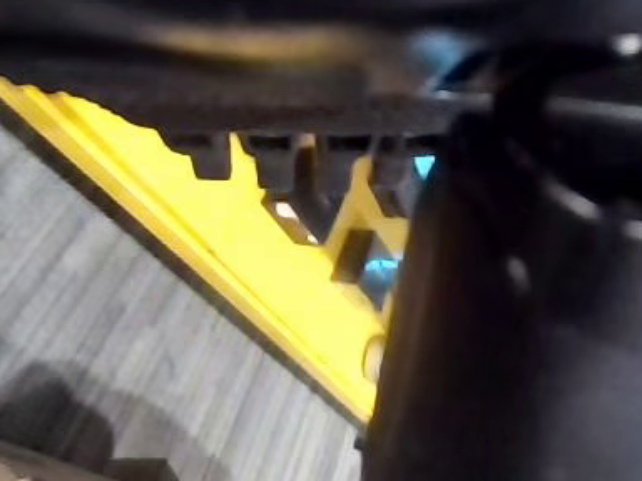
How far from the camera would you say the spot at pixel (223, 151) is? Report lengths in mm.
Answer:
120 mm
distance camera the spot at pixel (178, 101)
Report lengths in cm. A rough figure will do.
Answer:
6 cm
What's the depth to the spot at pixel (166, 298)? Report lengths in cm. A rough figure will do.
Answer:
88 cm
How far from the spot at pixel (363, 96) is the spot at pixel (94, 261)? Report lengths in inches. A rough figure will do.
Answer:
31 in
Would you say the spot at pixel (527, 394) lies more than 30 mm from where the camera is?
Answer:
Yes
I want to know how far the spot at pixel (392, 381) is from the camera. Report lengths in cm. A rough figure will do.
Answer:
7 cm
